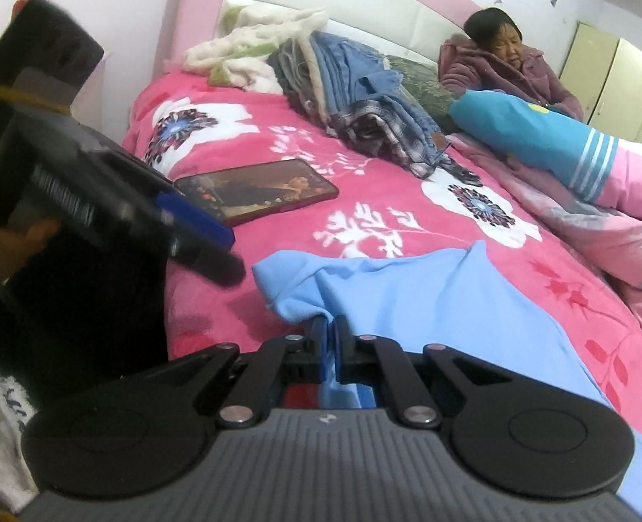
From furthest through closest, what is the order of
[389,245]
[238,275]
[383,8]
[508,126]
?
[383,8] → [508,126] → [389,245] → [238,275]

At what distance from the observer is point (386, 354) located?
8.7cm

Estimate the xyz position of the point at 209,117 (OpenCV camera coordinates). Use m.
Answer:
(-0.164, -0.208, 0.405)

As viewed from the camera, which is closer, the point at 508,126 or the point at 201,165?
the point at 201,165

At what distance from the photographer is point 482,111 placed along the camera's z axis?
622 mm

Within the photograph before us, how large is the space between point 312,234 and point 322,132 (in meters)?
0.295

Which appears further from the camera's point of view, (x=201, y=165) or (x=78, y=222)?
(x=201, y=165)

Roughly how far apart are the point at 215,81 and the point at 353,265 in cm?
50.6

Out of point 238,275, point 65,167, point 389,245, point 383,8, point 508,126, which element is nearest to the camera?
point 65,167

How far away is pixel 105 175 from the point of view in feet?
0.351

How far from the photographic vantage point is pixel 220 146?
12.89 inches

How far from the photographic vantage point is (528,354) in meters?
0.221

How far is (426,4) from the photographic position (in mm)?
780

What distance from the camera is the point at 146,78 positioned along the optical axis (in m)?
0.672

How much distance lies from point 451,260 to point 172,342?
0.811 feet

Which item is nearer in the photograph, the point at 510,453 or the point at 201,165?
the point at 510,453

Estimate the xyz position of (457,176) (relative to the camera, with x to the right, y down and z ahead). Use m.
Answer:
(0.265, -0.163, 0.553)

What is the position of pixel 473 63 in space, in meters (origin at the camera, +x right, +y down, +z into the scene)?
(0.520, -0.669, 0.819)

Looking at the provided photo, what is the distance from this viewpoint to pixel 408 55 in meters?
0.883

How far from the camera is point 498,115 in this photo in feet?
1.937

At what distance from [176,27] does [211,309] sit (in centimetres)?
78.1

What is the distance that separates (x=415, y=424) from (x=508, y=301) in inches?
10.38

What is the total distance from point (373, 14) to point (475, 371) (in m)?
1.037
